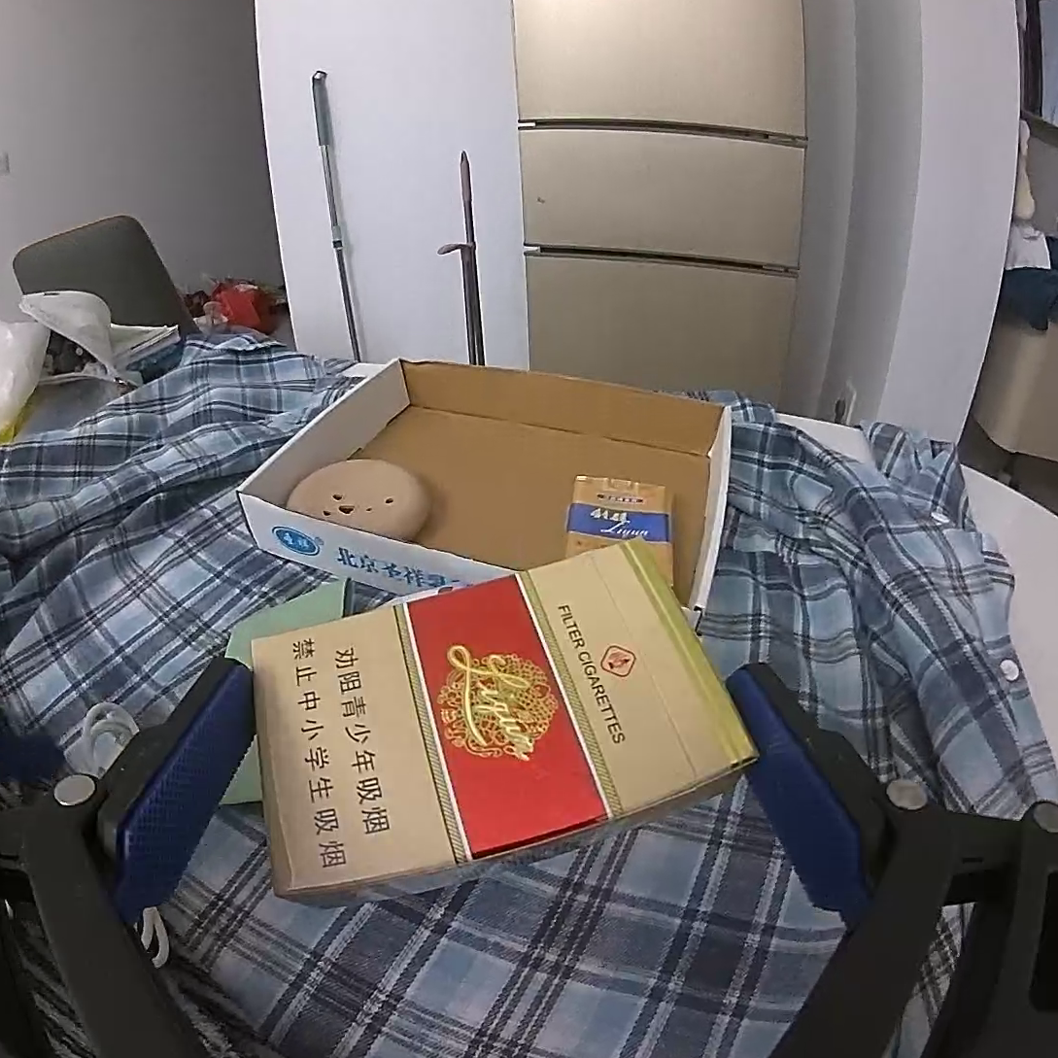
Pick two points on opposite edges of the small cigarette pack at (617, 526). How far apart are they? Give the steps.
Physical size: about 5.6 cm
Opposite edges: (567, 519), (672, 534)
Apparent size = sqrt((672 - 567)^2 + (534 - 519)^2) = 106 px
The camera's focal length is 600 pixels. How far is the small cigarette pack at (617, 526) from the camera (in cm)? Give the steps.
Distance from the camera = focal length * physical size / apparent size = 600 * 5.6 / 106 = 31.7 cm
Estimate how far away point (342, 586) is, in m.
0.241
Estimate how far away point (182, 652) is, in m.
0.263
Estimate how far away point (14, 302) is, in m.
1.884
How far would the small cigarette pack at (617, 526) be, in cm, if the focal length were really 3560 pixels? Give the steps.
Distance from the camera = focal length * physical size / apparent size = 3560 * 5.6 / 106 = 188.1 cm
